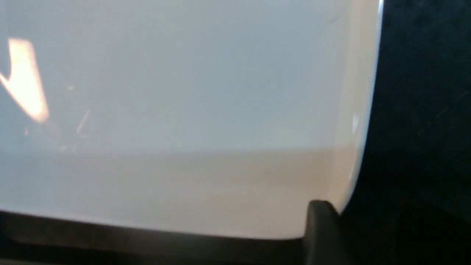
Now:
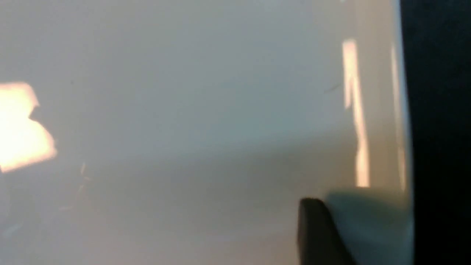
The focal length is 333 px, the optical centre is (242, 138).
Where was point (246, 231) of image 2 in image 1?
[253, 135]
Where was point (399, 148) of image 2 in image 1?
[372, 82]
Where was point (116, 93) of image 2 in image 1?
[169, 16]
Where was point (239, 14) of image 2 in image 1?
out of view
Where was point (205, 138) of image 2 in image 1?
[233, 60]
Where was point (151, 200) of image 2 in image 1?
[182, 105]
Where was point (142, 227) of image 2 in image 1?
[171, 126]
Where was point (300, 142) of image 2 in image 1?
[303, 71]
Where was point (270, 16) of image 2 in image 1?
out of view
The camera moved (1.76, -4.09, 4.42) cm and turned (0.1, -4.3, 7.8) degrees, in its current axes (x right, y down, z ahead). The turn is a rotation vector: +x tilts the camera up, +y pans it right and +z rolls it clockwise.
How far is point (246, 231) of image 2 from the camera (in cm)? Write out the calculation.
Same point in image 1: (253, 135)
Lens distortion: small
With the camera's turn undone = (253, 135) rotated by (-0.1, 4.3, -7.8) degrees = (278, 132)
Disparity in y = 132 - 231 = -99 px
Pixels from centre = 132 - 138 = -6 px
Depth = (focal length * move down - pixels from centre * move ahead) / disparity = (333 * (-4.09) - (-6) * 4.42) / (-99) = (-1361.97 - (-26.52)) / (-99) = -1335.45 / (-99) = 13.5 cm
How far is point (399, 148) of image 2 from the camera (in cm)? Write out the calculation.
Same point in image 1: (372, 82)
Lens distortion: small
With the camera's turn undone = (372, 82) rotated by (-0.1, 4.3, -7.8) degrees = (392, 61)
Disparity in y = 61 - 148 = -87 px
Pixels from centre = 61 - 138 = -77 px
Depth = (focal length * move down - pixels from centre * move ahead) / disparity = (333 * (-4.09) - (-77) * 4.42) / (-87) = (-1361.97 - (-340.34)) / (-87) = -1021.63 / (-87) = 11.7 cm
